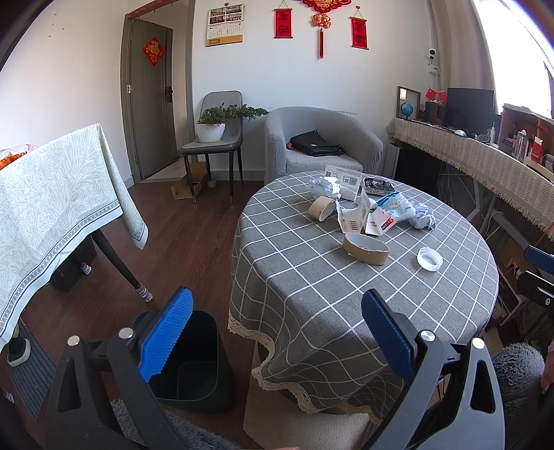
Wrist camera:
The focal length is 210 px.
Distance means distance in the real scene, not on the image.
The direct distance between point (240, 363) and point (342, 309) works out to 57.0 cm.
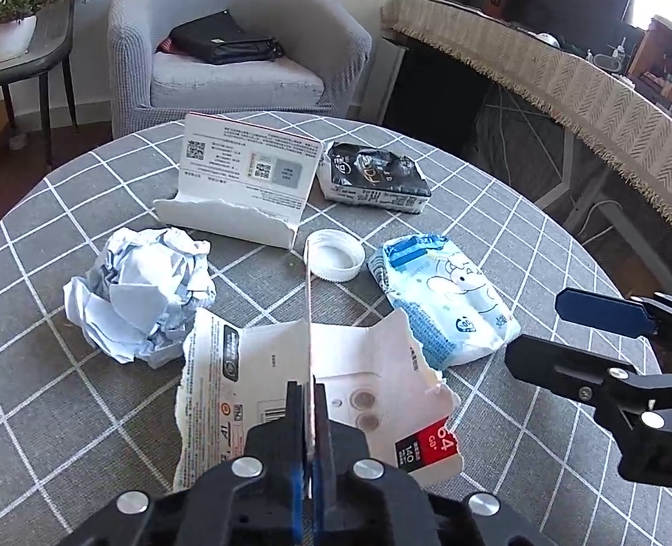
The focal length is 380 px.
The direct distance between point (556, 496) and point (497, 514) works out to 11.5 cm.
